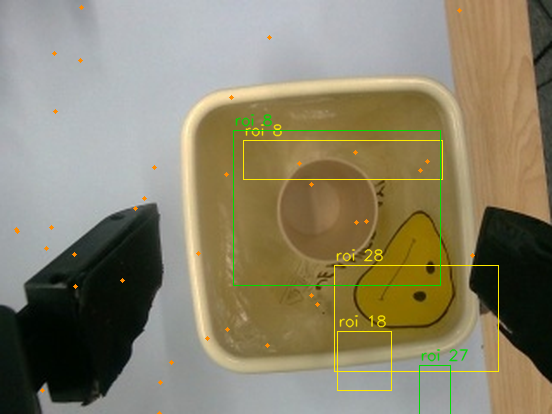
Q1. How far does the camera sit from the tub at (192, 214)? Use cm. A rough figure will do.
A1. 20 cm.

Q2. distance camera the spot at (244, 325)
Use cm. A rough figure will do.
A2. 23 cm.

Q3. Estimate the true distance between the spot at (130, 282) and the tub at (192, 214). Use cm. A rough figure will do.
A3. 13 cm.

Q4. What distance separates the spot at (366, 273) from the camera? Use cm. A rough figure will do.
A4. 28 cm.

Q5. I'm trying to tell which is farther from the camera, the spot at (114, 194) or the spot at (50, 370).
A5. The spot at (114, 194).

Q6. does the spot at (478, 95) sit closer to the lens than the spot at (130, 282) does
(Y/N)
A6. N.

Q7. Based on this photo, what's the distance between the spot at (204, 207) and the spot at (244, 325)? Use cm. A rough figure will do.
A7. 8 cm.

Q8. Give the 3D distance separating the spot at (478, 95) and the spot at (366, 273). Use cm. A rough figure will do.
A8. 23 cm.

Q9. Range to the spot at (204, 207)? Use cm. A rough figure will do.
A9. 21 cm.

